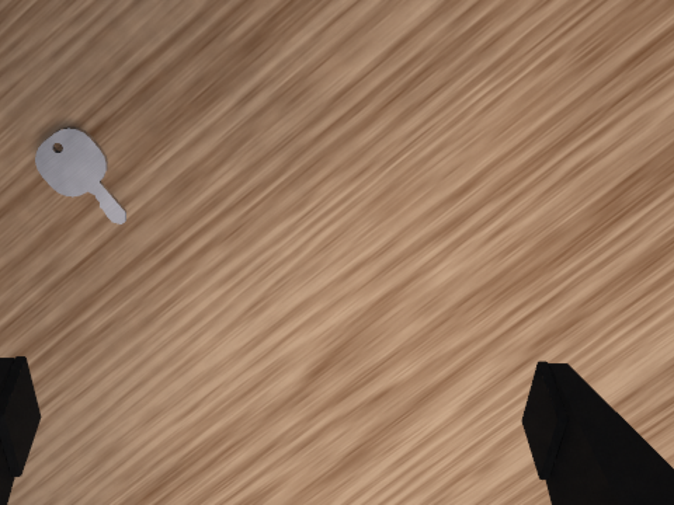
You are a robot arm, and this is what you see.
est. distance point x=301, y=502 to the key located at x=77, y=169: 7.2 in
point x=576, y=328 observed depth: 13.8 in
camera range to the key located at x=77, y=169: 12.0 in
